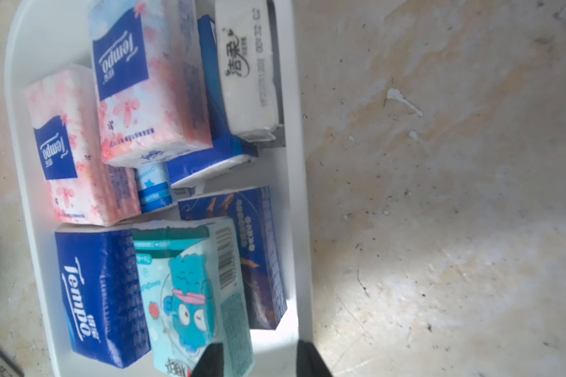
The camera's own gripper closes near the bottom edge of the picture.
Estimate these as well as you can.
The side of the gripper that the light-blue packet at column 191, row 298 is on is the left.
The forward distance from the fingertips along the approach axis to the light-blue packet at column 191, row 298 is 0.9 inches.
